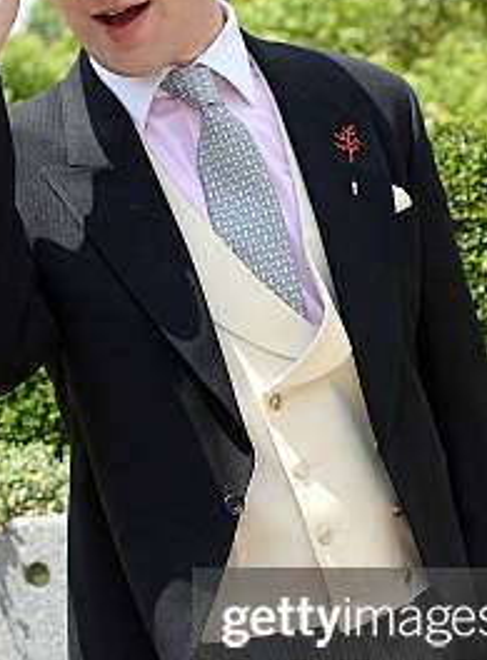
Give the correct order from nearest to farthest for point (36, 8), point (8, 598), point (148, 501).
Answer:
point (148, 501) < point (8, 598) < point (36, 8)

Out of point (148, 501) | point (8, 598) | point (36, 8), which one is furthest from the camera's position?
point (36, 8)

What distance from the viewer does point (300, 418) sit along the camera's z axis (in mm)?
2461

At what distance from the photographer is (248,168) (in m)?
2.53

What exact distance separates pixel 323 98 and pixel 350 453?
46 cm

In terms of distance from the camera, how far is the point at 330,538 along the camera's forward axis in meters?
2.45

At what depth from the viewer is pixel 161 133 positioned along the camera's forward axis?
8.43 ft

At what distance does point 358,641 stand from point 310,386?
31cm

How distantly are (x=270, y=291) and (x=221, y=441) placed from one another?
186mm

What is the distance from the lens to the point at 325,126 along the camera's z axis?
2.60m

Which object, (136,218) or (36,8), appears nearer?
(136,218)

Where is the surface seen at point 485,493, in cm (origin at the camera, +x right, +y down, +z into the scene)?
(31, 21, 267)

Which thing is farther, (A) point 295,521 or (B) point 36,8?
(B) point 36,8

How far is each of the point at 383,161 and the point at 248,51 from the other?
0.23m

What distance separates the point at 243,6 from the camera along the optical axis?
43.8 ft

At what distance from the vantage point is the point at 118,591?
252 cm

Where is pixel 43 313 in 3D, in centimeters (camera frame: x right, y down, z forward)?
(-23, -2, 242)

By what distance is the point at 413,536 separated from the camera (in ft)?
8.24

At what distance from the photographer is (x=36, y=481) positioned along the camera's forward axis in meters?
4.68

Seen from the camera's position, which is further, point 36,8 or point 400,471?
point 36,8

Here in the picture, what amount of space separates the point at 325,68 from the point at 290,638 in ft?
2.44

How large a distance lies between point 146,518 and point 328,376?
0.90 feet

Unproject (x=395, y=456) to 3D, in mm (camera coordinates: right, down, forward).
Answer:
(178, 148, 2455)
